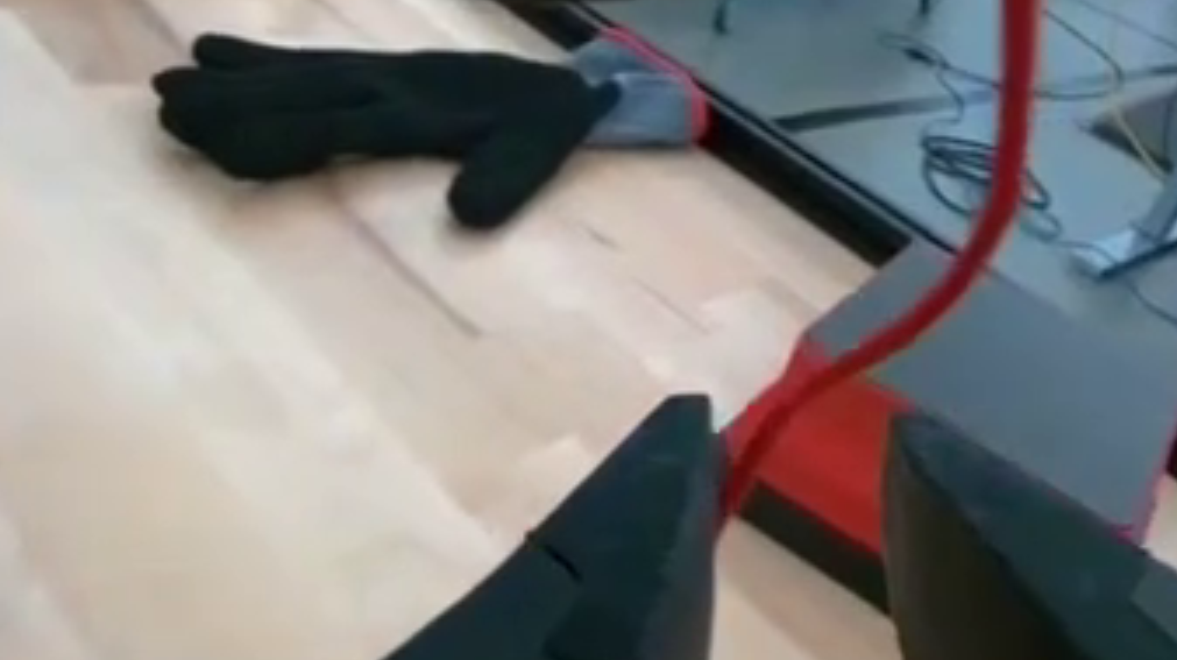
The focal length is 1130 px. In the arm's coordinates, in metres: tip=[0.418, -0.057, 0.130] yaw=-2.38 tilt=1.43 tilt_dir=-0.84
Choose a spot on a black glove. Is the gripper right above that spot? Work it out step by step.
Black glove: at (284, 113)
Where the gripper would land: below the picture
Offset right in the picture ≈ -0.133 m
Offset up in the picture ≈ 0.275 m
Picture right, in the arm's axes = (cos(yaw), sin(yaw)) = (cos(-2.38), sin(-2.38)) = (-0.724, -0.690)
Picture up, in the arm's axes = (-sin(yaw), cos(yaw)) = (0.690, -0.724)
Move = offset right × picture right + offset up × picture up = -0.133 × (-0.724, -0.690) + 0.275 × (0.690, -0.724) = (0.286, -0.107) m
Target = tip + move = (0.418, -0.057) + (0.286, -0.107) = (0.704, -0.164) m
Length of the move = √(0.286² + (-0.107)²) = 0.305 m
Lined up (within 0.02 m)? 0.305 ≥ 0.02, so no
